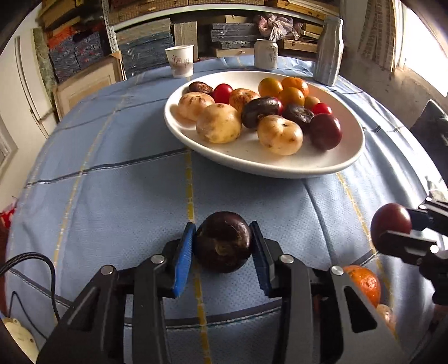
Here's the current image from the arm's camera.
**Question:** To crop the paper cup out of the photo while keeping the dark brown fruit seen at (223, 245), which edge should you trim from: top or bottom?
**Answer:** top

**Question:** Rebuilding this photo as paper cutout layers, should the paper cup be placed in front of the dark brown fruit seen at (223, 245)?
**Answer:** no

